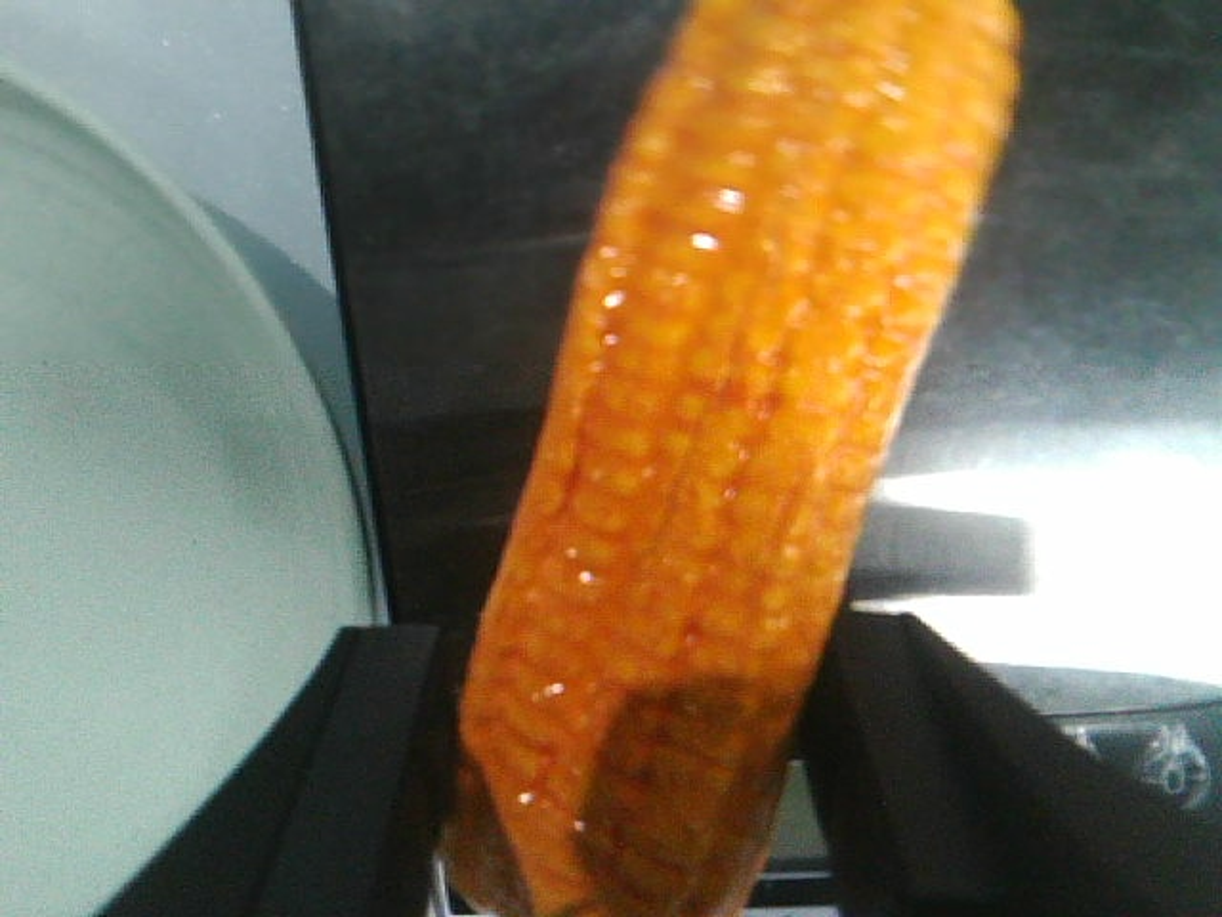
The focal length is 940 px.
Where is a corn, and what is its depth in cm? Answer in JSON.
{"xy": [799, 176], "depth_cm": 9.6}
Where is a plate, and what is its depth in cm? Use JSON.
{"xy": [184, 558], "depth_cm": 18.5}
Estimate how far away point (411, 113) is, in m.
0.137
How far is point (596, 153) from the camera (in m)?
0.135
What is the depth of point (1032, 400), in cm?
13.4
